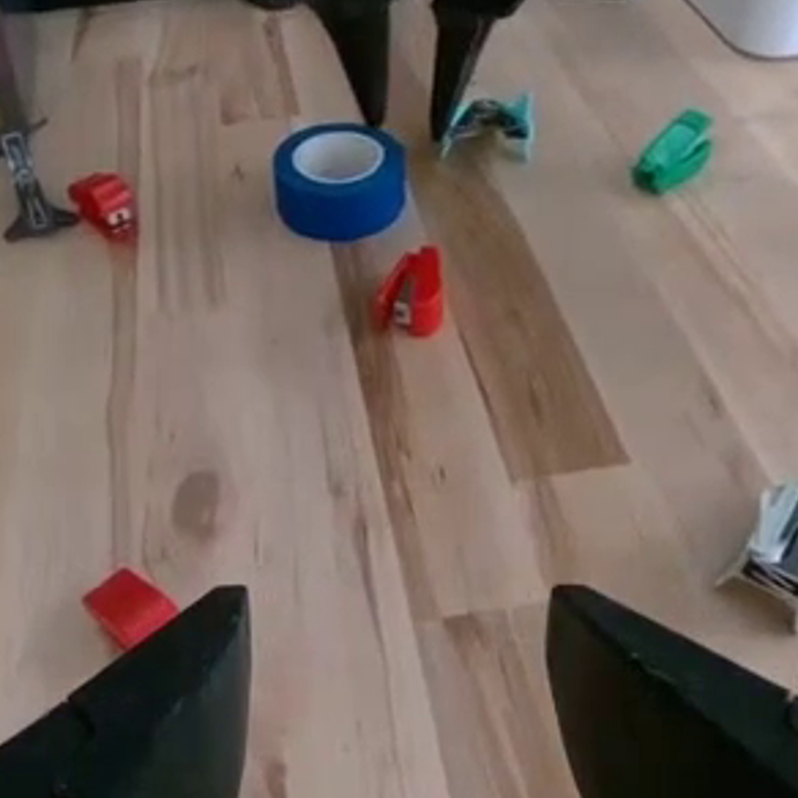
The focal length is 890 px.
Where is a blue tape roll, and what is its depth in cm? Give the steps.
Position in the image: (340, 162)
Edge pixels: (277, 183), (405, 183)
Apparent span = 405 - 277 = 128 px
Physical span ~ 5.8 cm
Depth = focal length * physical span / apparent span = 890 * 5.8 / 128 = 40.3 cm
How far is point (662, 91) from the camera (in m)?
0.475
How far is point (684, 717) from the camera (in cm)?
7.3
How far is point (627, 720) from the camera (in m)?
0.084
